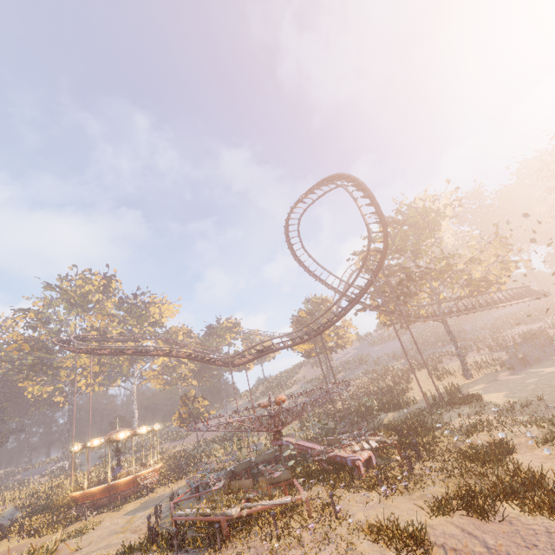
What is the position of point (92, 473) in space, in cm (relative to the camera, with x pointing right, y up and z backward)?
(-2237, -2373, -3353)

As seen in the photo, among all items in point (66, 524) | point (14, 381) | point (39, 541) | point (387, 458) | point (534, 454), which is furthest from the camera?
point (14, 381)

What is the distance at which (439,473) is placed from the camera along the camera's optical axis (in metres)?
10.4

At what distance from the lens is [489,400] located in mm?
17969

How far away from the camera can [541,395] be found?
15914 millimetres

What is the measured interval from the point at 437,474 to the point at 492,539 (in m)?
4.17

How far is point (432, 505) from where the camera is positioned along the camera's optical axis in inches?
330

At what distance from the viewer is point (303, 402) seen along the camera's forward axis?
52.7 feet

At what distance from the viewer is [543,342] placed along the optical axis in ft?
99.0

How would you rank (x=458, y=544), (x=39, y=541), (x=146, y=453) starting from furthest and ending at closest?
(x=146, y=453) → (x=39, y=541) → (x=458, y=544)

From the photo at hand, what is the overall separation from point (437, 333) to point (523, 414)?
45.8 m

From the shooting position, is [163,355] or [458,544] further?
[163,355]

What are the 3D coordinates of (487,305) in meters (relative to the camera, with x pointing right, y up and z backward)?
(24.11, -3.23, -31.81)

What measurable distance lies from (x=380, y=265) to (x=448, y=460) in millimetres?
14847

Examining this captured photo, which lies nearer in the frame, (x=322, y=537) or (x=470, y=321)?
(x=322, y=537)

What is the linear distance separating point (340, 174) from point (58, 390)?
8077 centimetres

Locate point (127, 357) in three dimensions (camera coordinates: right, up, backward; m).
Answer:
(-30.76, -16.49, -57.06)

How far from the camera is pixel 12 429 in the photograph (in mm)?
52406

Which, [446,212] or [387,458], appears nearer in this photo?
[387,458]

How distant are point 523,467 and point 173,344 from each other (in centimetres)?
6348

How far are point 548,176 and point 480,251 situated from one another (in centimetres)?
3483

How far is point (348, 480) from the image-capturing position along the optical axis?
11.8 metres

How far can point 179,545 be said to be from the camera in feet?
32.0
